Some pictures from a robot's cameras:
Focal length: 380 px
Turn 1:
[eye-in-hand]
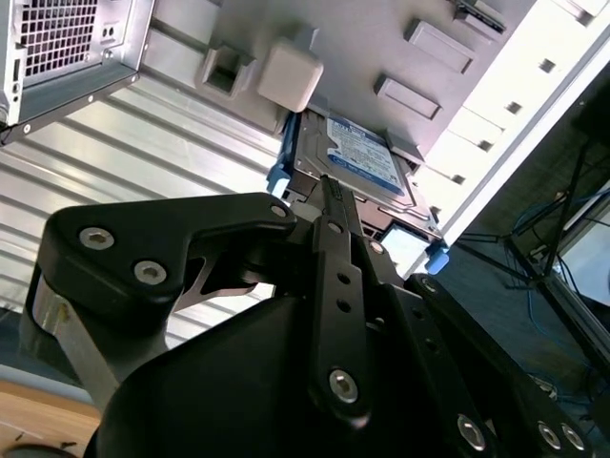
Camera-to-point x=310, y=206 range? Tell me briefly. Maybe 5.8 inches.
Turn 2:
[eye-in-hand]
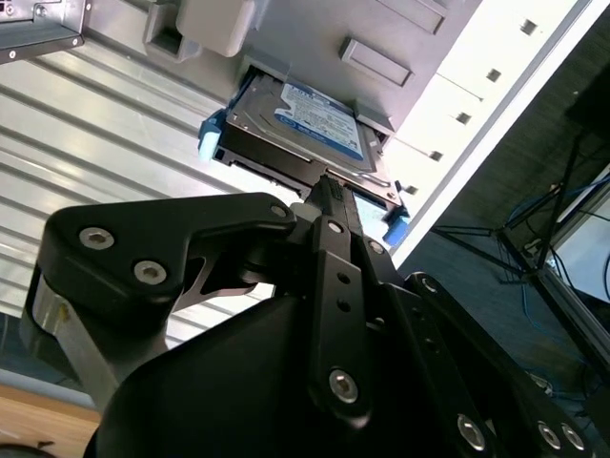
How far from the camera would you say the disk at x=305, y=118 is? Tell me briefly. I'd say 9.1 inches.
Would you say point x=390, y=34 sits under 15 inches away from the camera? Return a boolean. True
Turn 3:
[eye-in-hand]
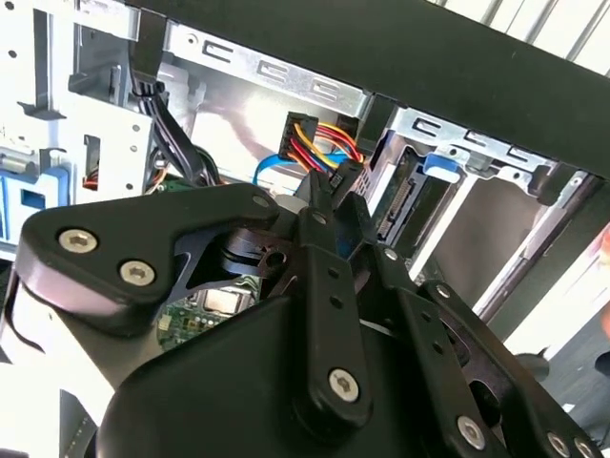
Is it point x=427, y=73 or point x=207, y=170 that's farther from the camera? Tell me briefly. Point x=207, y=170 lies farther out.
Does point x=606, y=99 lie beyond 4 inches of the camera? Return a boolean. True
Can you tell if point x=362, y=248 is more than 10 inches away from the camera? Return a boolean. False
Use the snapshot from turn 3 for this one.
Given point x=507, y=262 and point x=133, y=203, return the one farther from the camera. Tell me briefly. Point x=507, y=262 is further.
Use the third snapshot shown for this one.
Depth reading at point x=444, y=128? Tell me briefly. Roughly 6.3 inches.
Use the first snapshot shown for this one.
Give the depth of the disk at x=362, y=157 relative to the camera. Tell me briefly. 10.6 inches, roughly.
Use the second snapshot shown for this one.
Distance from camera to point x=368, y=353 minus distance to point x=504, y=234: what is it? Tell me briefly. Something like -43.6 inches.
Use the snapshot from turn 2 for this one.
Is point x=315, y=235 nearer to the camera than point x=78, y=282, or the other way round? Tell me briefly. Point x=78, y=282 sits closer.
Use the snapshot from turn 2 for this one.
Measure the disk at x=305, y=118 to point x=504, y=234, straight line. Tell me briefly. Approximately 45.1 inches.
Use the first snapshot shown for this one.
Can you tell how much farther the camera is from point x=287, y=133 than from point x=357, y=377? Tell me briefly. by 8.2 inches
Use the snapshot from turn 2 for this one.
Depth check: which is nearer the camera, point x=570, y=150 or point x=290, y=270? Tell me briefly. point x=290, y=270
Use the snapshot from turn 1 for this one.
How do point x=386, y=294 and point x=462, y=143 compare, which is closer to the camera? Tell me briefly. Pretty sure it's point x=386, y=294.
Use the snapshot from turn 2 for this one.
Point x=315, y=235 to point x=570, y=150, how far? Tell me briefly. The distance is about 53.6 inches.
